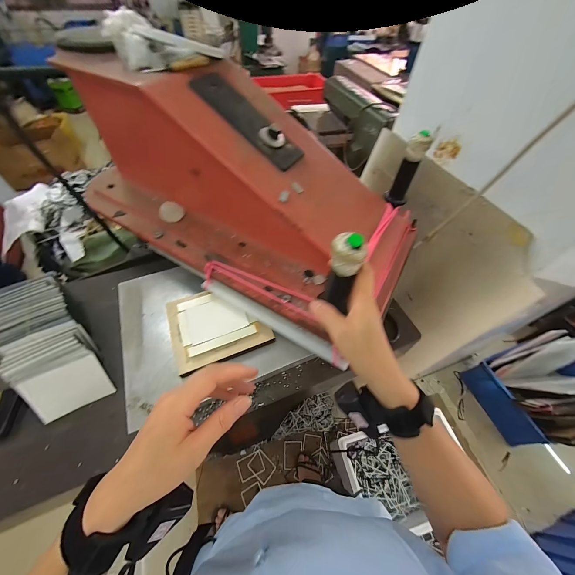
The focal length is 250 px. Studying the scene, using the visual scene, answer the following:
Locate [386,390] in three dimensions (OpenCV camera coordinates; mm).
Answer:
(104, 108, 260)

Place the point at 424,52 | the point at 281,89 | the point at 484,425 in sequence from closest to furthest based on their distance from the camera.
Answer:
the point at 424,52
the point at 484,425
the point at 281,89

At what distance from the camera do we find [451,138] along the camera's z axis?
59.5 cm

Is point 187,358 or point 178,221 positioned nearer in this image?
point 187,358

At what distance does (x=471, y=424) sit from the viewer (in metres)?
1.388

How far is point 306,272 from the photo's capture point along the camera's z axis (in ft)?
1.470

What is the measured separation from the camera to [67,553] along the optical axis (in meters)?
0.189

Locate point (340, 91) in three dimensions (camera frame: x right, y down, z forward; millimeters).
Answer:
(255, -946, 1196)

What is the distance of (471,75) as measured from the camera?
0.520 m

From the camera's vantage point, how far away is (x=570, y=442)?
1038mm

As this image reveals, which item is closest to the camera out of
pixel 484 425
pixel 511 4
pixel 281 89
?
pixel 511 4

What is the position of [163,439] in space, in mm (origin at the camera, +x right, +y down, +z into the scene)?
(-100, 123, 201)

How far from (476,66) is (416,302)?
556 millimetres

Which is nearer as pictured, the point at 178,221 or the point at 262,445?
the point at 178,221

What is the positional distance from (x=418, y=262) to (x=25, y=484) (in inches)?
35.48

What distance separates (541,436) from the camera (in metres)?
1.140

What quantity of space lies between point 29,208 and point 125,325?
0.853 m

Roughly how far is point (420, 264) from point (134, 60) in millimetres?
749

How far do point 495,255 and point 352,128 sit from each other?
0.928 meters

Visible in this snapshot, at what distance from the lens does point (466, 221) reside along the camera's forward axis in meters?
0.565

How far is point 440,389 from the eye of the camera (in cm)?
141.9

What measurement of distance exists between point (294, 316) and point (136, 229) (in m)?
0.402

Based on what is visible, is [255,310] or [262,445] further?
[262,445]
